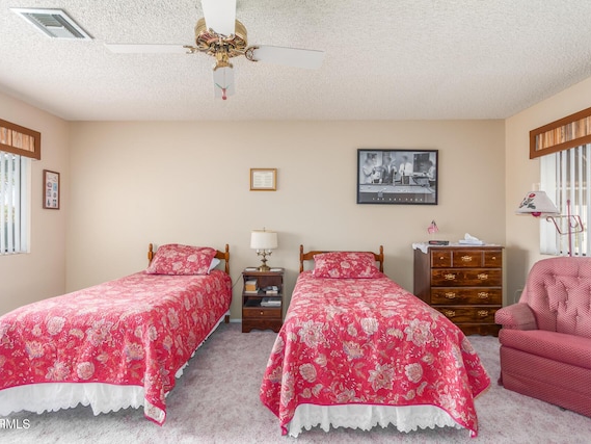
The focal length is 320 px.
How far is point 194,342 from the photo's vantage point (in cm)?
276

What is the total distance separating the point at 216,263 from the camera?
4.12m

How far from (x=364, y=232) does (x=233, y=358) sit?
2248mm

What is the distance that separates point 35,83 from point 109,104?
693mm

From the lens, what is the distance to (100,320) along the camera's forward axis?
6.94 feet

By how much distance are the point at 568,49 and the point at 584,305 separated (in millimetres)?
1987

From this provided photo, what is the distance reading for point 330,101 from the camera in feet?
11.9

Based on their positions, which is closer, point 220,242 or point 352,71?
point 352,71

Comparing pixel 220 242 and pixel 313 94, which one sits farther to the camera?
pixel 220 242

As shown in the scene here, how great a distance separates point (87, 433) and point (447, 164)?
14.9 feet

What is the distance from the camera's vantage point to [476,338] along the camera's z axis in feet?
12.1

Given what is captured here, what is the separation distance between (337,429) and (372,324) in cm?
72

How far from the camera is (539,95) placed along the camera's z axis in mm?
3490

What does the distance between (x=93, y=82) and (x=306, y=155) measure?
2.48 metres

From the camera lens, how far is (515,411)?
2304 mm

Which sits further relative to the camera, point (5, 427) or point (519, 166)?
point (519, 166)

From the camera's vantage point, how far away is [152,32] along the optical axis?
7.48ft

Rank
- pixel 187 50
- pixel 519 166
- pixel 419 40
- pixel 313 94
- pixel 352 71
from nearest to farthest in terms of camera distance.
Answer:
pixel 187 50 < pixel 419 40 < pixel 352 71 < pixel 313 94 < pixel 519 166

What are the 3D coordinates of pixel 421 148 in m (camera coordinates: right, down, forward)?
(1.65, -0.97, 4.29)

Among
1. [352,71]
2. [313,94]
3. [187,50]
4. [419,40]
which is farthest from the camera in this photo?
[313,94]

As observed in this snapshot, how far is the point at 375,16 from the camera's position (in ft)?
6.97

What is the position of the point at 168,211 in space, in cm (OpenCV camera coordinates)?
(-171, -14, 432)

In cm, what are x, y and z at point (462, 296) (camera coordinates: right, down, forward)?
(188, 85, 368)
